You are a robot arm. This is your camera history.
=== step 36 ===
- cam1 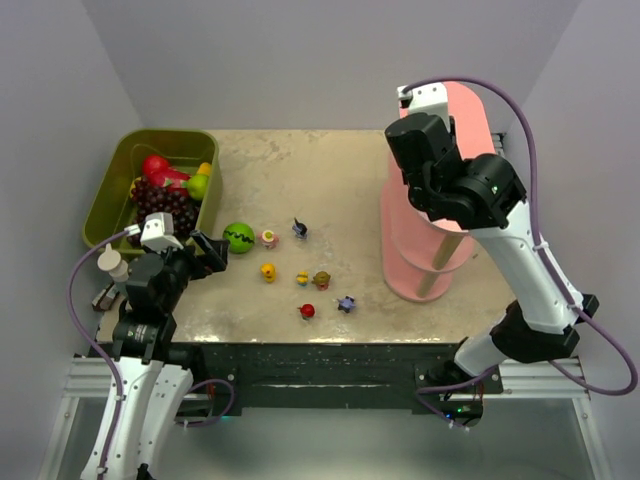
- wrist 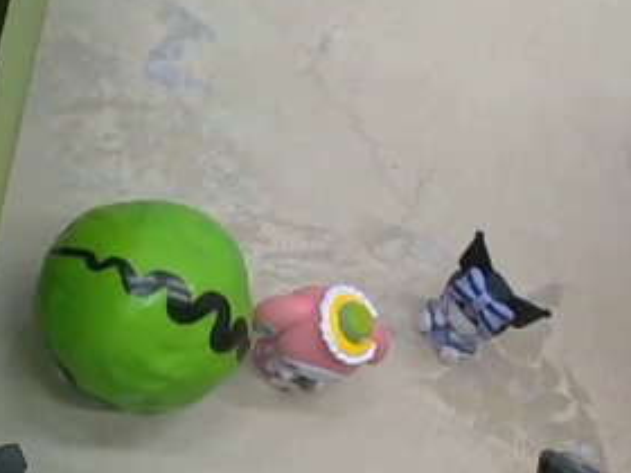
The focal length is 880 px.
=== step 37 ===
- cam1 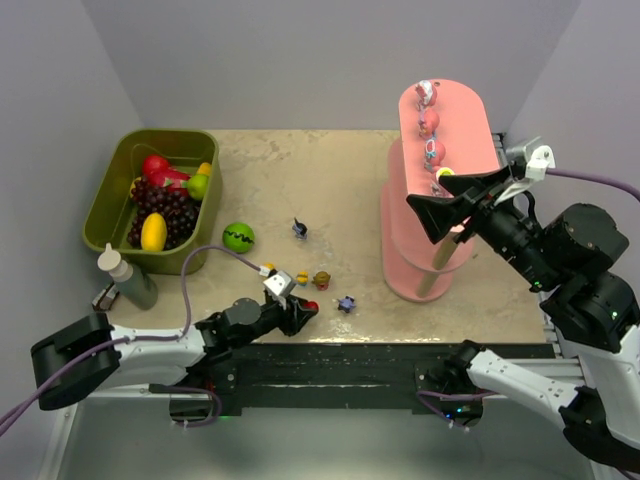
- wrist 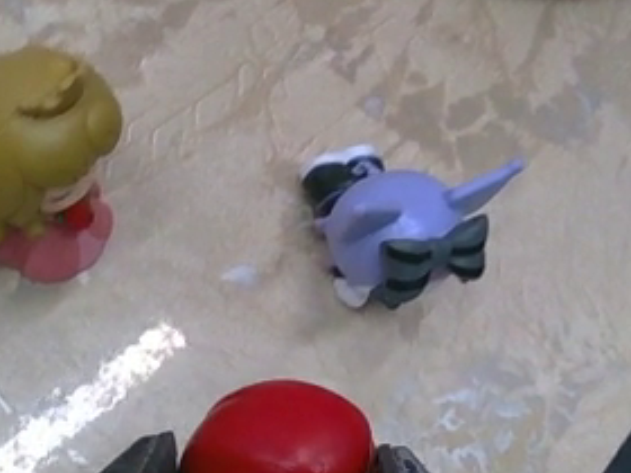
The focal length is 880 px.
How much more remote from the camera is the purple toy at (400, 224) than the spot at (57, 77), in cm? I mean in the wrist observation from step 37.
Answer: 3.0
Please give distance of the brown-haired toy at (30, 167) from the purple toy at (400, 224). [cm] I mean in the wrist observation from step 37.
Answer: 8.5
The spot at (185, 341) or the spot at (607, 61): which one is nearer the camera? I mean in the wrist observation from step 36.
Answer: spot at (185, 341)
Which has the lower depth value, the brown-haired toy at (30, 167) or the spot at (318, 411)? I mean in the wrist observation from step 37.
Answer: spot at (318, 411)
